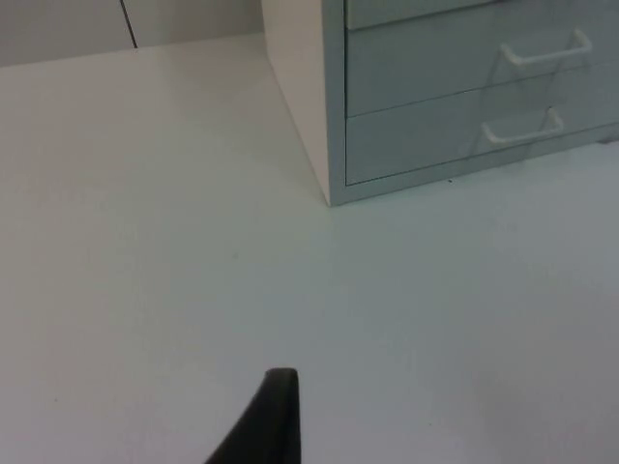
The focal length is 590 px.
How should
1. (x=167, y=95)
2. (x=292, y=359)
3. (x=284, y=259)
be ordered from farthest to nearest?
(x=167, y=95)
(x=284, y=259)
(x=292, y=359)

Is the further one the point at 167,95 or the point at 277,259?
the point at 167,95

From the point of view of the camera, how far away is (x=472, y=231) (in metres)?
0.52

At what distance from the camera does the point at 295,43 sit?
51.4 centimetres

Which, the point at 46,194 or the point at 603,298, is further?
the point at 46,194

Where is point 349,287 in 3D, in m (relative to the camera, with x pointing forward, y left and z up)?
(0.488, -0.030, -0.037)

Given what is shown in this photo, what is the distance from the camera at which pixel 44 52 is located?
2.350 feet

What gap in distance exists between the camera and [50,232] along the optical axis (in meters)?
0.54

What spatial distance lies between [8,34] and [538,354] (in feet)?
2.17

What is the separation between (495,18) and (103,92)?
44.1 cm

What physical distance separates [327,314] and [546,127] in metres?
0.28

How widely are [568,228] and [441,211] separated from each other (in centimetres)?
10.8

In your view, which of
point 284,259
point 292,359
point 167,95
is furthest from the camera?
point 167,95

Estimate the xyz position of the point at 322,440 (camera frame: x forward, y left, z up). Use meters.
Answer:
(0.404, -0.006, -0.134)

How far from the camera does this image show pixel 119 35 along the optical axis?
719 millimetres

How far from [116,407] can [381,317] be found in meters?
0.21

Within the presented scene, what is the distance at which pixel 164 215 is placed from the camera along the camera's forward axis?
55.0cm

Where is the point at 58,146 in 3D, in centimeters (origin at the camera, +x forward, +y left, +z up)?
(62.0, 26.4, 10.0)

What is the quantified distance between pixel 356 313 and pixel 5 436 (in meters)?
0.27

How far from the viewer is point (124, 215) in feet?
1.81

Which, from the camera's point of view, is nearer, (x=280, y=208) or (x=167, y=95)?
(x=280, y=208)

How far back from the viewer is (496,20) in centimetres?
44.6

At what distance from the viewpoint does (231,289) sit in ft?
1.61
